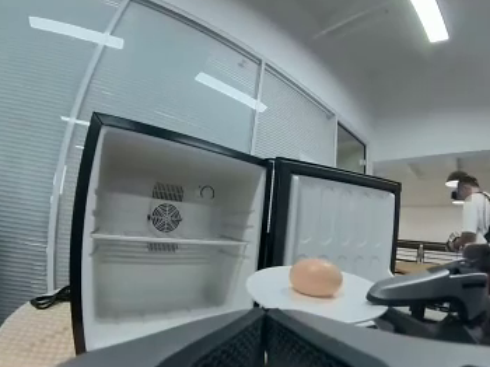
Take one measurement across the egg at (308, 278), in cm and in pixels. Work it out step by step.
True size ≈ 5.5 cm
Edge pixels: (290, 278), (342, 278)
Apparent size = 342 − 290 = 52 px
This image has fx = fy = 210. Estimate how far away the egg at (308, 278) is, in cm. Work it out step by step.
Depth = focal length × true size / apparent size = 210 × 5.5 / 52 = 22.2 cm
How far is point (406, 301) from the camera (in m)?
0.159
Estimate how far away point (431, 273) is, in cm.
16.0
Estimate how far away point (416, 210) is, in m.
2.852
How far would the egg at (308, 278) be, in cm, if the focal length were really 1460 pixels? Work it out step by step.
Depth = focal length × true size / apparent size = 1460 × 5.5 / 52 = 154.4 cm
